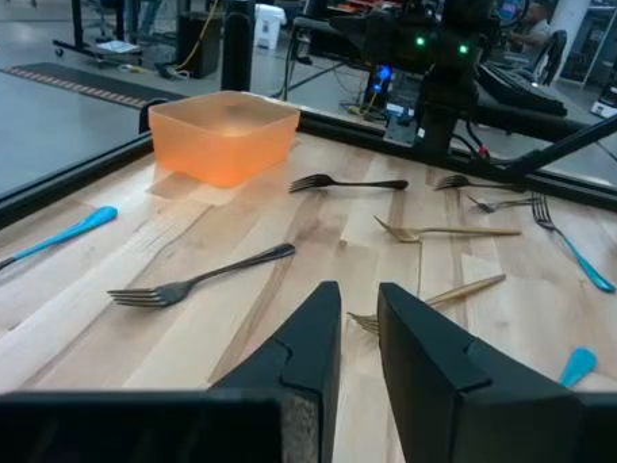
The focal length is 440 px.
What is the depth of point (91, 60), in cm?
410.1
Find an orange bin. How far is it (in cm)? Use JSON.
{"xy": [215, 136], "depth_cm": 49.8}
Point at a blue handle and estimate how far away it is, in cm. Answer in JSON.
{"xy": [104, 214], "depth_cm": 41.1}
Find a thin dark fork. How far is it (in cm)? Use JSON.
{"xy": [540, 205], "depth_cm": 65.5}
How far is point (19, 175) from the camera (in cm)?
211.2
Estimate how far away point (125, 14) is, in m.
4.35
